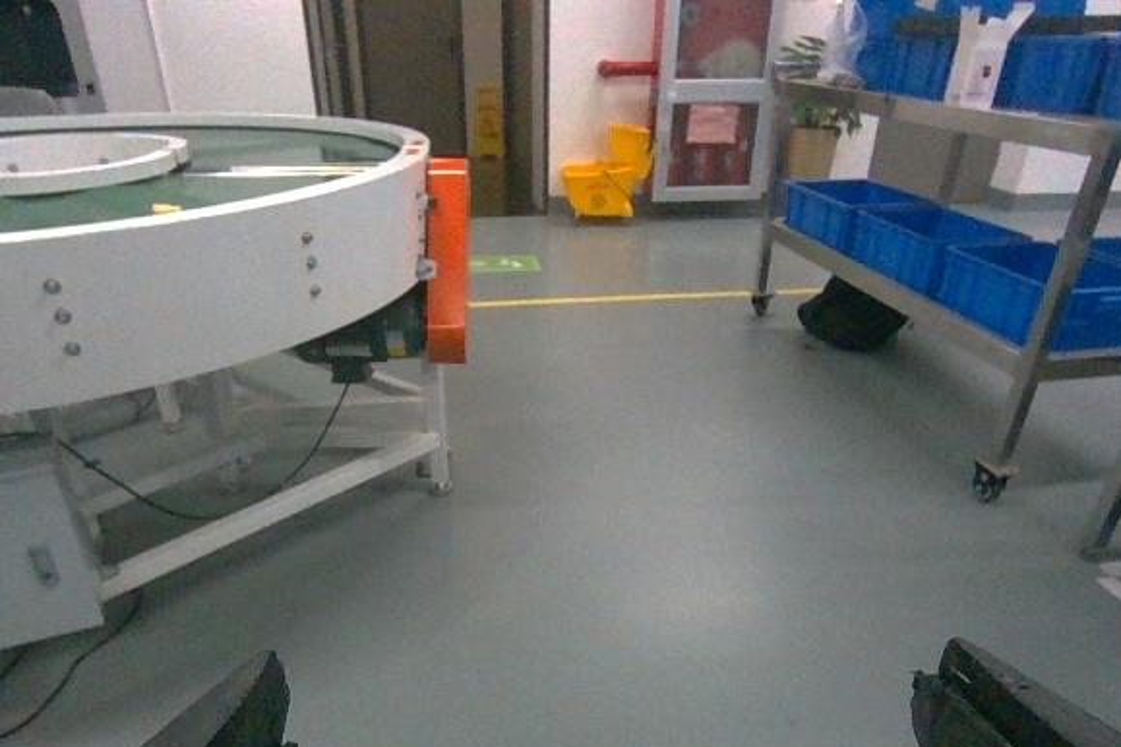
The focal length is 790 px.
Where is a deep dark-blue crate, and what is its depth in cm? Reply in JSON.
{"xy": [994, 285], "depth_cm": 201.7}
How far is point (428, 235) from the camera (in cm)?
166.6
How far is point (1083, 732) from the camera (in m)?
0.08
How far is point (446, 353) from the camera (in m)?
1.70
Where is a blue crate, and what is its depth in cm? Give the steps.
Position in the image: (1054, 72)
Opposite edges: (1001, 74), (1100, 74)
Span in pixels = 1100 - 1001 = 99 px
Actual span ≈ 24.4 cm
Distance = focal length · actual span / span in pixels = 790 · 24.4 / 99 = 194.7 cm
